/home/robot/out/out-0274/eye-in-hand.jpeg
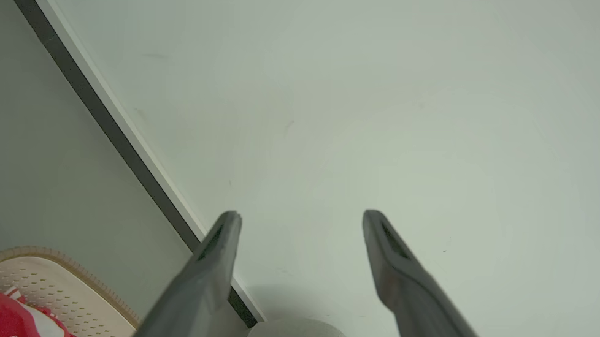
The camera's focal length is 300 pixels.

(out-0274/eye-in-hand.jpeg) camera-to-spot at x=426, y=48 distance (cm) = 51
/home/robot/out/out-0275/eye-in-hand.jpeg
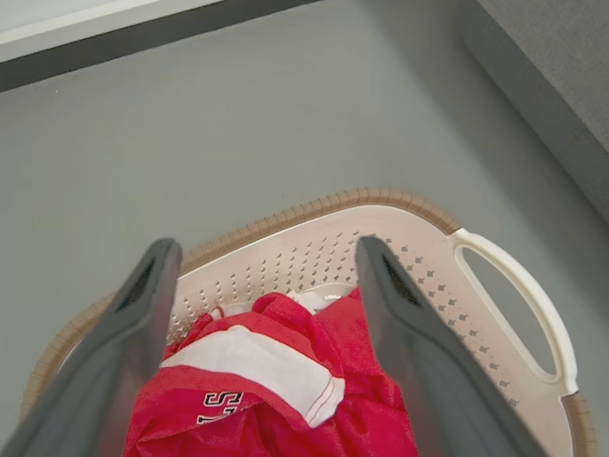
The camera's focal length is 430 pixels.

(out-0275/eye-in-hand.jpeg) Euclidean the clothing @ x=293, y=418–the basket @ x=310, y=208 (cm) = 14
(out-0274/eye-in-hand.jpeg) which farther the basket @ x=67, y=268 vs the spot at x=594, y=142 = spot at x=594, y=142
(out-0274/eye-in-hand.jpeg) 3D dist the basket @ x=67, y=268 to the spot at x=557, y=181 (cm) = 83
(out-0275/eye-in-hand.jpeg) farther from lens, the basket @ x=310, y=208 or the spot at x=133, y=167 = spot at x=133, y=167
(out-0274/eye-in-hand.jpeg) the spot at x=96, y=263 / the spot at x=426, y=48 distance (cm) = 68
